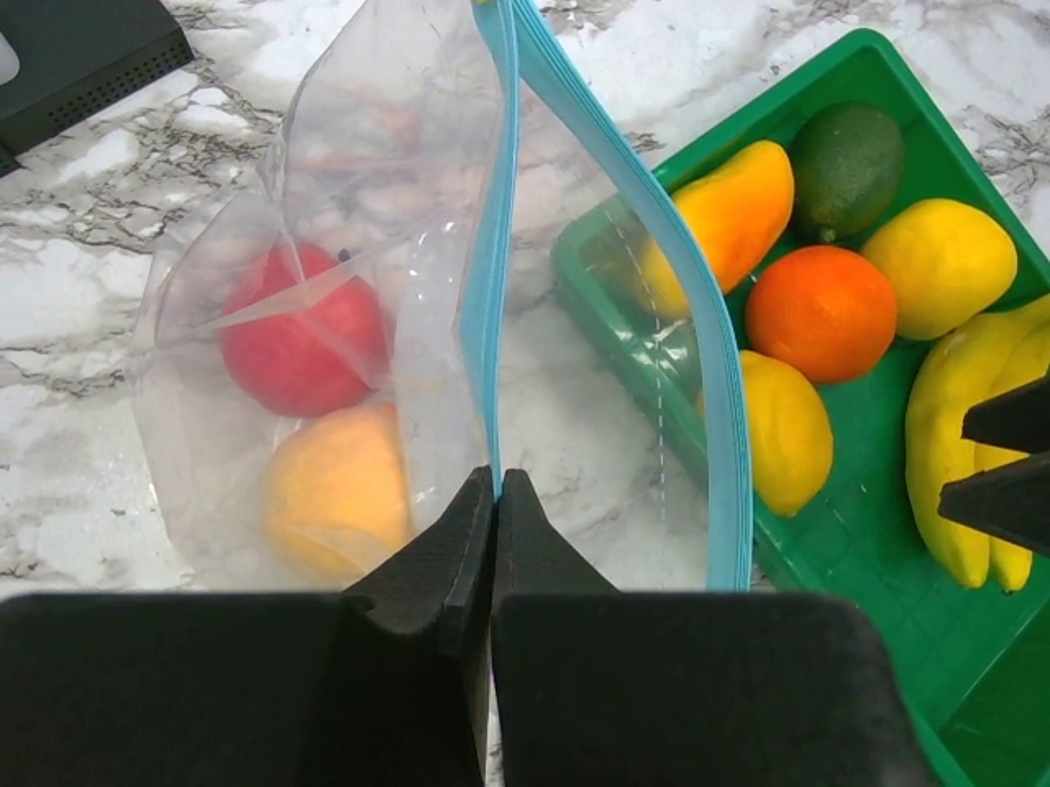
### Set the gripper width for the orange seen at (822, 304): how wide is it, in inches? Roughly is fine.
Something like 3 inches.

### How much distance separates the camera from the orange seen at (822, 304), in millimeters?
The depth is 318 millimeters.

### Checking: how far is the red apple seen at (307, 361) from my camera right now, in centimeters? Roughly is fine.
Estimated at 28 centimeters.

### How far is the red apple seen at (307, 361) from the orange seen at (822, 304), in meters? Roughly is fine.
Around 0.25 meters.

